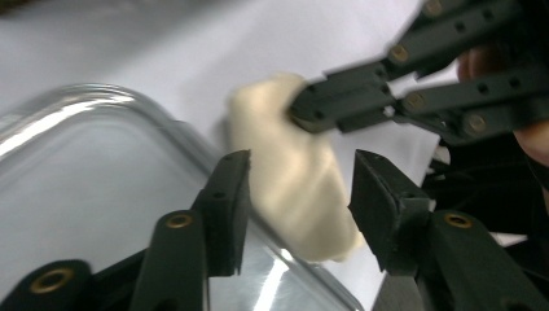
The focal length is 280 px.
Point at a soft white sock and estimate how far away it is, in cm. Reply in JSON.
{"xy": [299, 200], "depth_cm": 10.6}
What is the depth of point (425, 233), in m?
0.063
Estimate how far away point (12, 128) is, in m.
0.094
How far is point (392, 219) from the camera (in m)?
0.066
